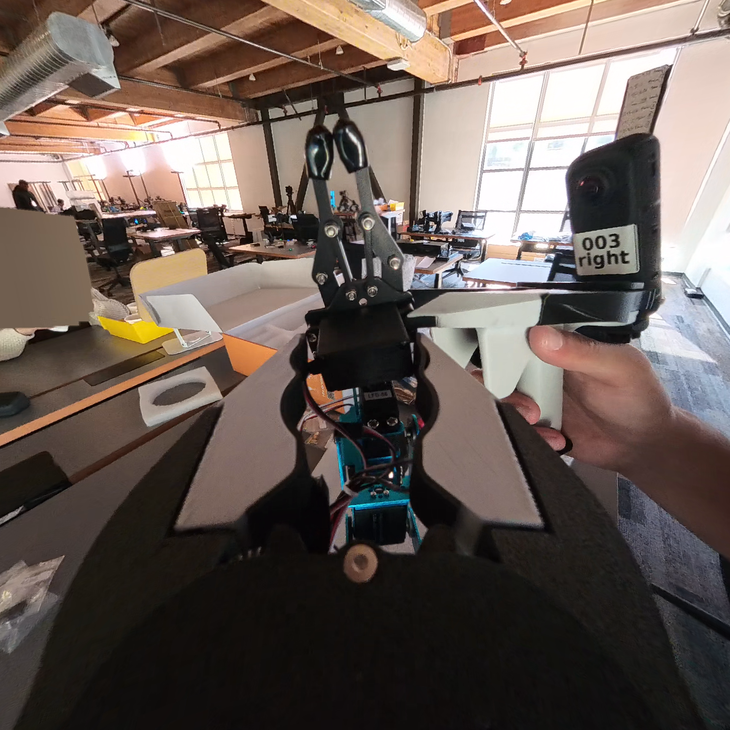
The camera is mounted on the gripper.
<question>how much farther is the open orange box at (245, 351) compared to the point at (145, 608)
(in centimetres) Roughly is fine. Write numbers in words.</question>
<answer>Fifty-three centimetres.</answer>
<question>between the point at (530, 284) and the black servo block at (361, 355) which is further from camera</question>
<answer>The point at (530, 284).</answer>
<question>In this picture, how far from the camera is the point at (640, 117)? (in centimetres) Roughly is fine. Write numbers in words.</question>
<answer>One hundred seventy-seven centimetres.</answer>
